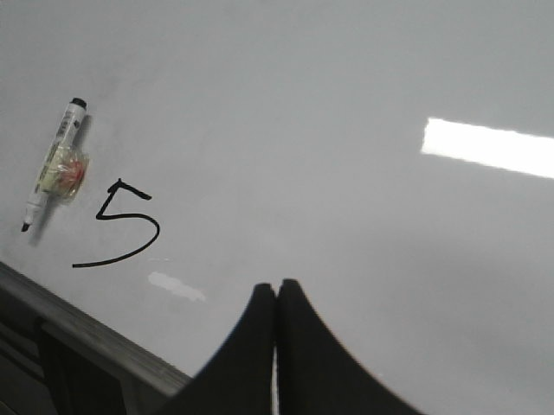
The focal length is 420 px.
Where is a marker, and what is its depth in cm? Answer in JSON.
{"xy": [75, 111], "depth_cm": 40.6}
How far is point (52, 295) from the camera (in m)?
0.376
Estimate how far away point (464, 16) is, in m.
0.311
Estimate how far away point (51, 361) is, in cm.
53.4
